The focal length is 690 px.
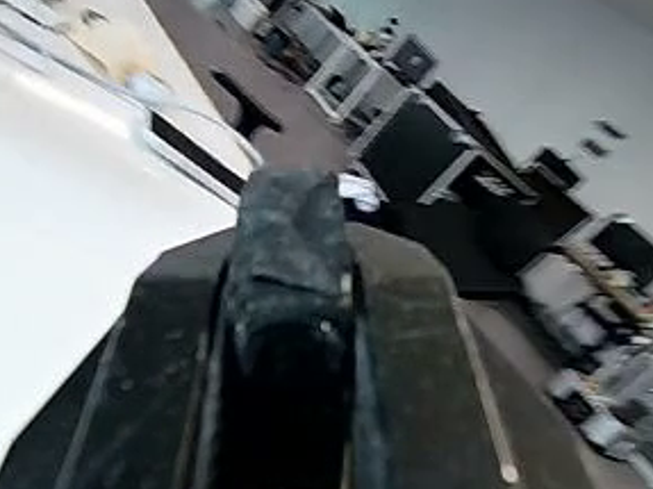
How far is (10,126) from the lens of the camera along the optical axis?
534 mm

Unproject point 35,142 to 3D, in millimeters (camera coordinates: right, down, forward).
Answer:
(-237, -83, 544)

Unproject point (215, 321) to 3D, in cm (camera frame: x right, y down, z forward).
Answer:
(-1.2, 0.8, 7.1)

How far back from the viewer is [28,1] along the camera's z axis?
0.767 m

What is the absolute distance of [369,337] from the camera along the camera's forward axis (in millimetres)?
68

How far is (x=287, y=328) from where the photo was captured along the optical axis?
67mm

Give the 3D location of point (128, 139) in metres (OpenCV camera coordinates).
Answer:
(-0.203, -0.107, 0.690)

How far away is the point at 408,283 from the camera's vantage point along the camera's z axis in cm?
7.6

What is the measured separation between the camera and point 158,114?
0.759 meters

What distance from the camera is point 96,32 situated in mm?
815

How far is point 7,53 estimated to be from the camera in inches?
24.66

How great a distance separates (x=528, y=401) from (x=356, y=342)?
1.7 cm

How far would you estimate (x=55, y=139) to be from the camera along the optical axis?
0.574 metres
